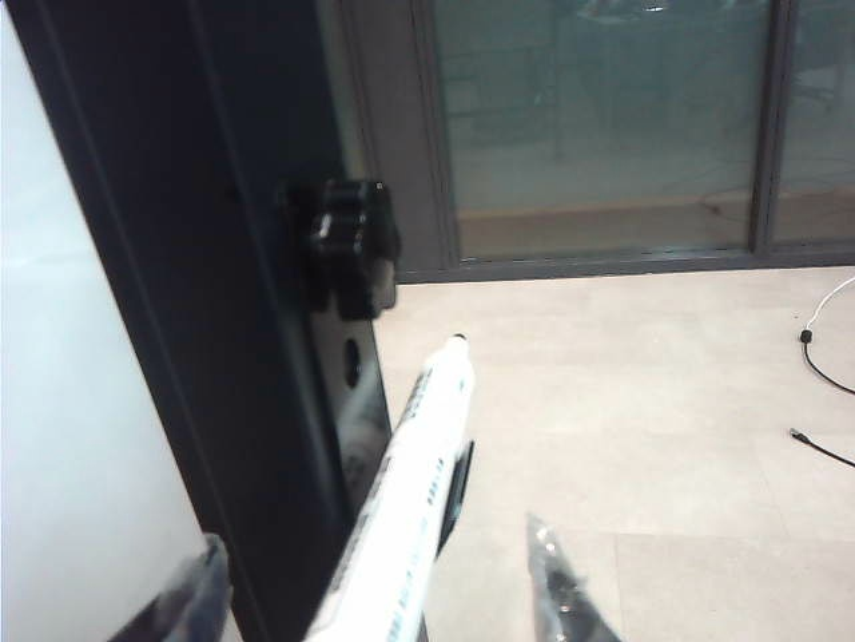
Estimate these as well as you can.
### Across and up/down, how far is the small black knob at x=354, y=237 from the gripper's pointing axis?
0.1 inches to the left, then 1.8 inches up

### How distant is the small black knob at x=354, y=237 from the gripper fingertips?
About 2.0 inches

